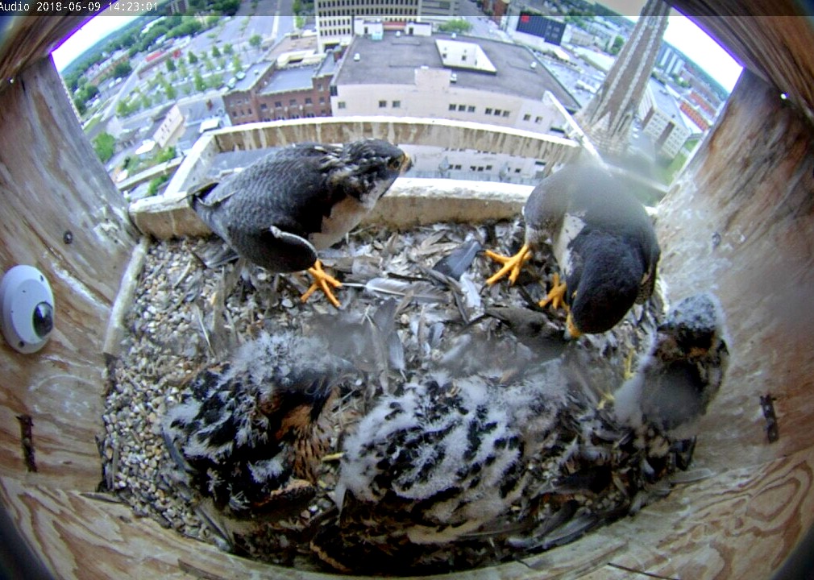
(1) For this image, determine the depth of the adult peregrine falcon located at (299,202). Answer in mm. Number only.
Solution: 861
